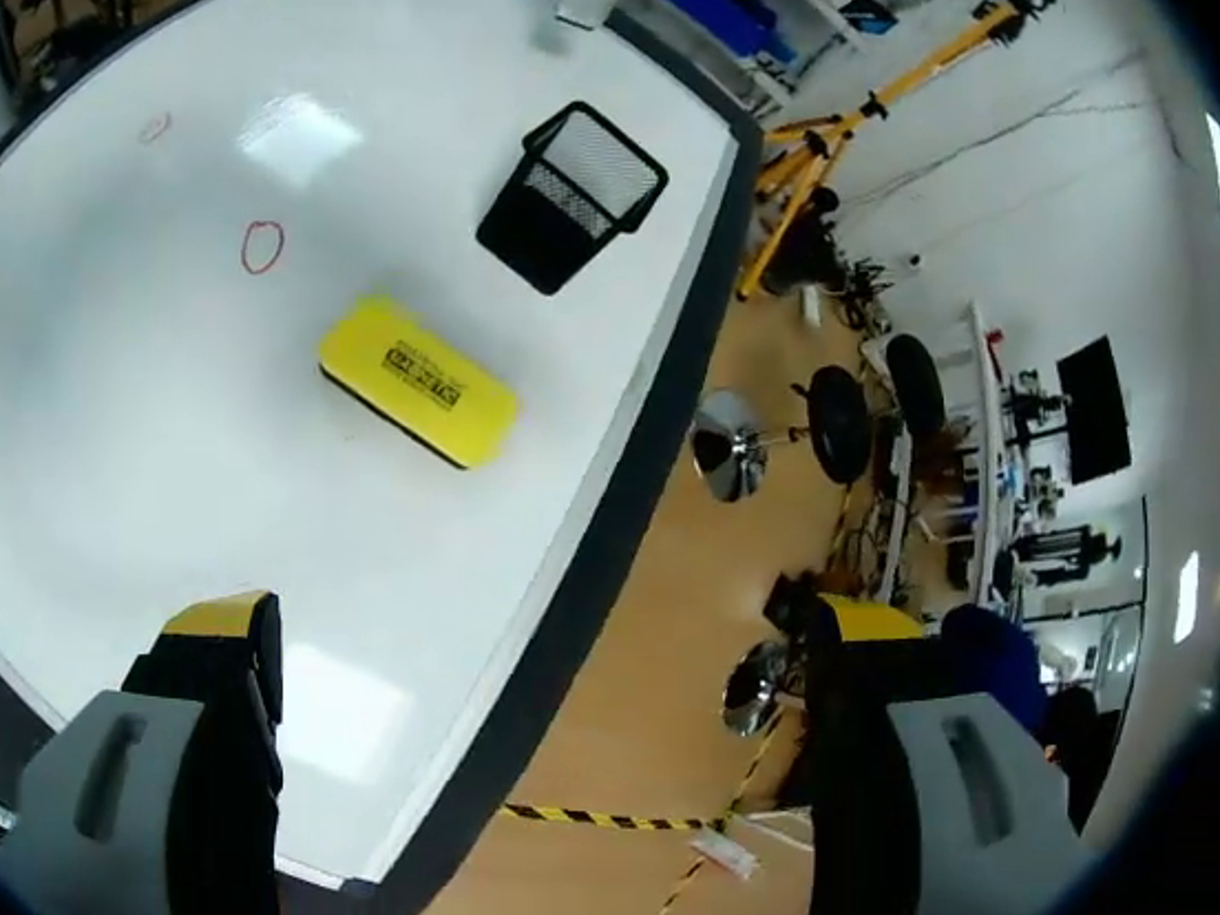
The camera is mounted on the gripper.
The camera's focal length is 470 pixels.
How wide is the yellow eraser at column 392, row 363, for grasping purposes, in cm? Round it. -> It measures about 5 centimetres.
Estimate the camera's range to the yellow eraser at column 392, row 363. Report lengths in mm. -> The yellow eraser at column 392, row 363 sits about 236 millimetres away.
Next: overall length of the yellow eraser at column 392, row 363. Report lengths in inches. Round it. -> Looks like 4 inches.
